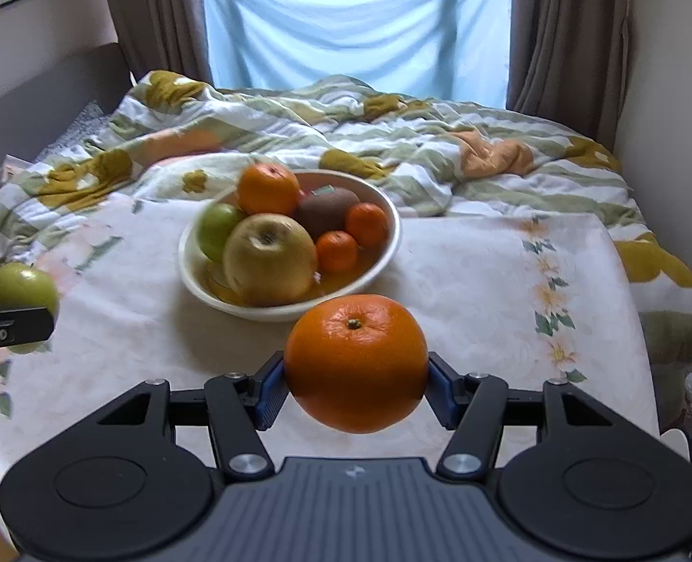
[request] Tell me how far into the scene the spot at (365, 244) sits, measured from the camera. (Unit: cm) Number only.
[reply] 29.4
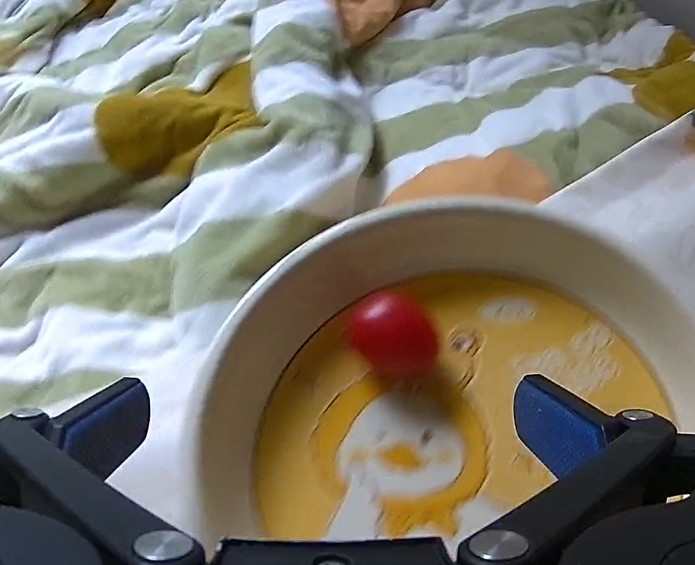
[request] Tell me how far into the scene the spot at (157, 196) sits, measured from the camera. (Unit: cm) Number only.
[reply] 50.5
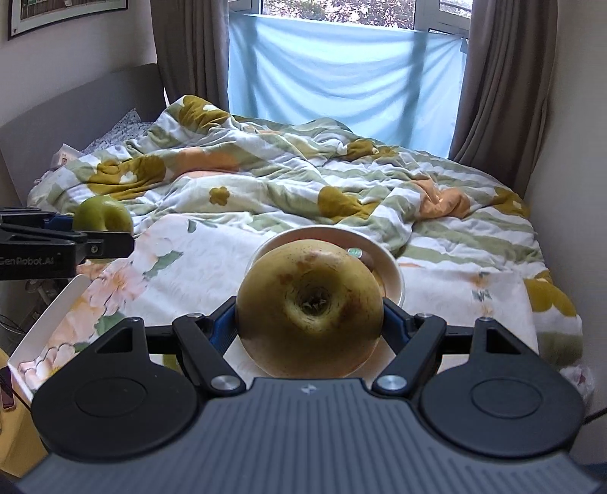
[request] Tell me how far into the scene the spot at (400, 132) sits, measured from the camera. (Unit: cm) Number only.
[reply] 137.8
